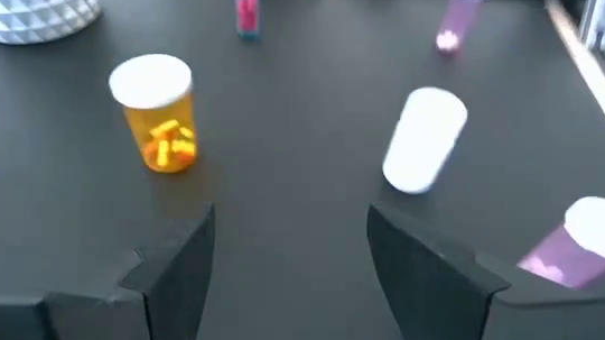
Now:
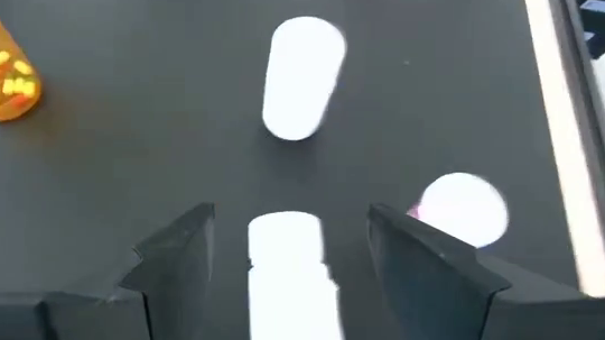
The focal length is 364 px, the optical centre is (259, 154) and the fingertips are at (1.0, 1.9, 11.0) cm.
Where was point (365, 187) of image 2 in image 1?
[485, 234]
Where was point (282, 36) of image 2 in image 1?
[413, 103]
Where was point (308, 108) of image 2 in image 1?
[427, 163]
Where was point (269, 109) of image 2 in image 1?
[389, 163]
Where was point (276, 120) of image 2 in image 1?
[395, 173]
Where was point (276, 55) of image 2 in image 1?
[405, 119]
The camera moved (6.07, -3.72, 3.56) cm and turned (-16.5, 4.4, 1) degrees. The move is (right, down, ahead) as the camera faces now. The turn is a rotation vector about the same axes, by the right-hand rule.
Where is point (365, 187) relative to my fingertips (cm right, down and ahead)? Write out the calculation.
In image 1: (485, 234)
Lens distortion: small
Without the rotation = (485, 234) rotated by (16.5, -4.4, -1) degrees = (445, 123)
Disparity in x = 445 − 365 = 80 px
Pixels from centre = 445 − 259 = 186 px
Depth = (focal length × move right − pixels from centre × move ahead) / disparity = (364 × 6.07 − 186 × 3.56) / 80 = (2209.48 − 662.16) / 80 = 1547.32 / 80 = 19.3 cm
Right of the camera = (x − centre x) × depth / focal length = (365 − 259) × 19.3 / 364 = 5.6 cm
Down from the camera = (y − centre y) × depth / focal length = (187 − 154) × 19.3 / 364 = 1.7 cm
Offset = (right, down, depth) − fingertips = (5.6, 1.7, 19.3) − (1.0, 1.9, 11.0) = (4.6, -0.2, 8.3) cm
If I closed now, would that point be between the fingertips? no
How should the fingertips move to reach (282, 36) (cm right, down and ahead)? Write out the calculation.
In image 1: (413, 103)
Lens distortion: small
Without the rotation = (413, 103) rotated by (16.5, -4.4, -1) degrees = (391, -11)
Disparity in x = 391 − 282 = 109 px
Pixels from centre = 391 − 259 = 132 px
Depth = (focal length × move right − pixels from centre × move ahead) / disparity = (364 × 6.07 − 132 × 3.56) / 109 = (2209.48 − 469.92) / 109 = 1739.56 / 109 = 16.0 cm
Right of the camera = (x − centre x) × depth / focal length = (282 − 259) × 16.0 / 364 = 1.0 cm
Down from the camera = (y − centre y) × depth / focal length = (36 − 154) × 16.0 / 364 = -5.2 cm
Offset = (right, down, depth) − fingertips = (1.0, -5.2, 16.0) − (1.0, 1.9, 11.0) = (0.0, -7.1, 5.0) cm
If I closed now, would that point be between the fingertips? no
